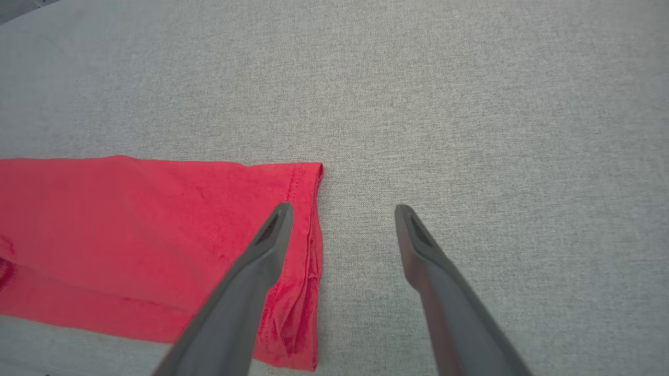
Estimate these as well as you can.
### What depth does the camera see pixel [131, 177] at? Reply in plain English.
The z-distance from the camera to pixel [131, 177] is 19.6 cm.

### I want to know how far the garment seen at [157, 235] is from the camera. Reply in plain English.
The garment seen at [157, 235] sits 17.7 cm from the camera.

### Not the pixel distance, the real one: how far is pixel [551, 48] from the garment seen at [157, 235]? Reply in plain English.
The vector from pixel [551, 48] to the garment seen at [157, 235] has a length of 31.0 cm.

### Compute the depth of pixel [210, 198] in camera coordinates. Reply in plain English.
The depth of pixel [210, 198] is 18.0 cm.

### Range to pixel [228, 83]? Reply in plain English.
Pixel [228, 83] appears at a camera distance of 21.3 cm.

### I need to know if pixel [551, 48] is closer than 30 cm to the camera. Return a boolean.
true

